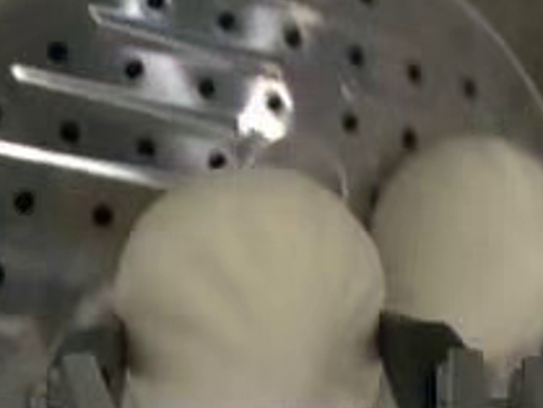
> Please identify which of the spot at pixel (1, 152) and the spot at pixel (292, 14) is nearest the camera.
The spot at pixel (1, 152).
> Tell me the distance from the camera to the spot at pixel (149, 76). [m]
0.267 metres.
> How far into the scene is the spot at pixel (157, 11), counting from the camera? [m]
0.267 metres.
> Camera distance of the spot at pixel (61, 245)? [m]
0.258 metres.
